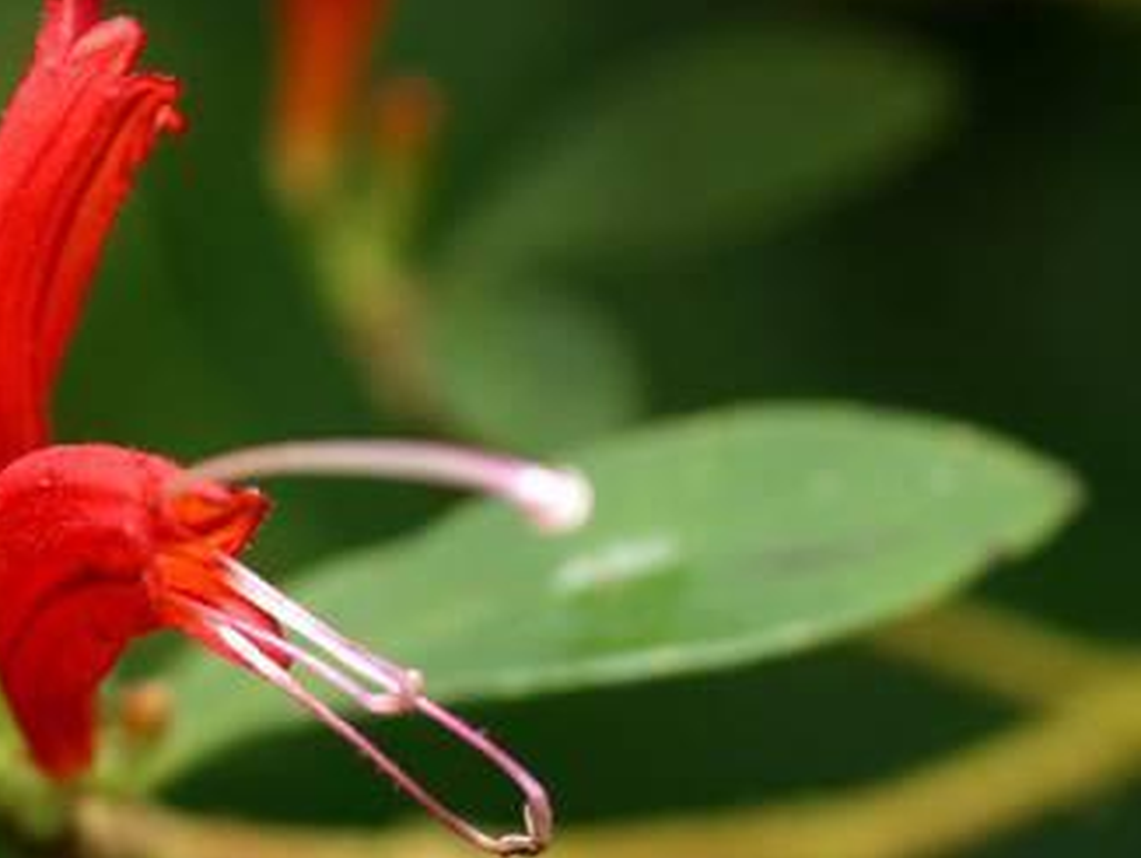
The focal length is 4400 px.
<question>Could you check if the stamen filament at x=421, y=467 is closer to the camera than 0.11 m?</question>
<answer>no</answer>
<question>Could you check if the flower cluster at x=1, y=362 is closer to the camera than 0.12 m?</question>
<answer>no</answer>
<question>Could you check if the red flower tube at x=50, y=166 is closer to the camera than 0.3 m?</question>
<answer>yes</answer>
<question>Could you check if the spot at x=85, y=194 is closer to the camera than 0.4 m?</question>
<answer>yes</answer>
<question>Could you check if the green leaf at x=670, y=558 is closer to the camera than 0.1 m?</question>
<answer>no</answer>
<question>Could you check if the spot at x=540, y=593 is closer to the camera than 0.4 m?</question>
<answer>yes</answer>
